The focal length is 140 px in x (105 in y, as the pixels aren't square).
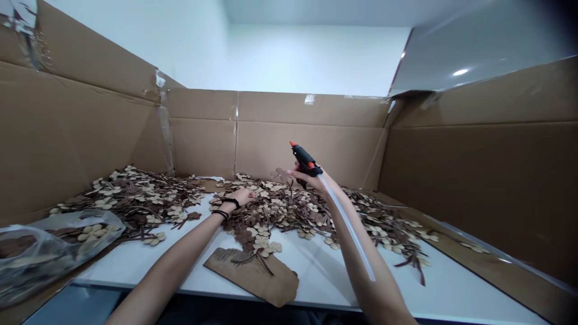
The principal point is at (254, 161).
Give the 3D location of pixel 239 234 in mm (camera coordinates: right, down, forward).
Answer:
(-42, 266, 390)

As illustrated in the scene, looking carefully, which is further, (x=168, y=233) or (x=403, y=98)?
(x=403, y=98)

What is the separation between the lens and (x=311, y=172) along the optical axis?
0.286 metres

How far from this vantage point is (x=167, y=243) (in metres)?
0.353

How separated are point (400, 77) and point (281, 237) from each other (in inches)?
99.81

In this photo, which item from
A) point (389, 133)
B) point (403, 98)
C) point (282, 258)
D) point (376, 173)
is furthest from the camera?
point (376, 173)

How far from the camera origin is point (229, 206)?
0.409 meters

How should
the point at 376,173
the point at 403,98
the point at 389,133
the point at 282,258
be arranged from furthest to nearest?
the point at 376,173, the point at 389,133, the point at 403,98, the point at 282,258

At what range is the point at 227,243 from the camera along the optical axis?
1.199 feet

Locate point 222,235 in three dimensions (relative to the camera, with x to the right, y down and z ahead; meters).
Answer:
(-0.089, 0.274, 0.394)

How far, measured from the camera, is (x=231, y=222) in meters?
0.432

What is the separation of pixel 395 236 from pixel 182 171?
3.131 ft

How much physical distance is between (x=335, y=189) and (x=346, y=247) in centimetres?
13.4

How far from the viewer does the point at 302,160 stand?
0.302 meters

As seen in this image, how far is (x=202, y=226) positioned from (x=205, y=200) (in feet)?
0.855

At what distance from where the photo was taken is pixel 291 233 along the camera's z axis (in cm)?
41.8

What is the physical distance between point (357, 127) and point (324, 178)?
61.2 centimetres

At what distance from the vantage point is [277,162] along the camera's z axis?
0.761 metres

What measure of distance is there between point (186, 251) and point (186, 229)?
0.160 metres

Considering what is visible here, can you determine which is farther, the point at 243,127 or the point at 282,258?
the point at 243,127

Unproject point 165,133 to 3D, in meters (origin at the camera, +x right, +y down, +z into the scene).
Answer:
(-0.461, -0.191, 0.729)

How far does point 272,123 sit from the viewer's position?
2.306 feet
